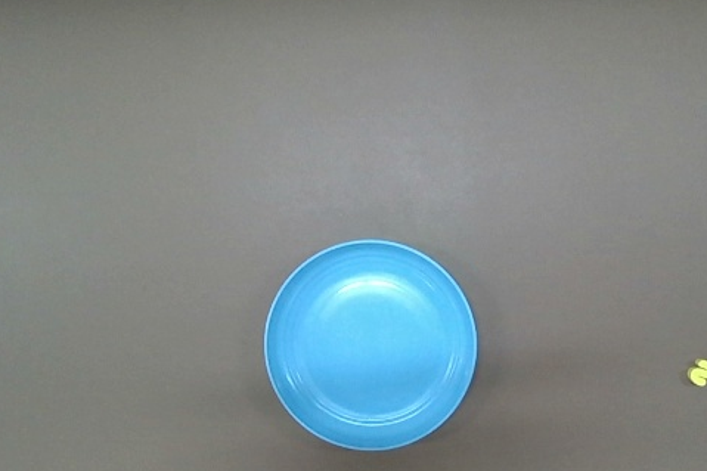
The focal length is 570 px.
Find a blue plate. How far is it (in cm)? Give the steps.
Location: (369, 344)
Edges: (264, 345), (476, 345)
Apparent span = 476 - 264 = 212 px
True span: about 19.6 cm
Depth = focal length * true span / apparent span = 570 * 19.6 / 212 = 52.7 cm
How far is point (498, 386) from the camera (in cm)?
55.9
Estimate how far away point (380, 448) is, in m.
0.54
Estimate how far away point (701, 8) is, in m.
0.54
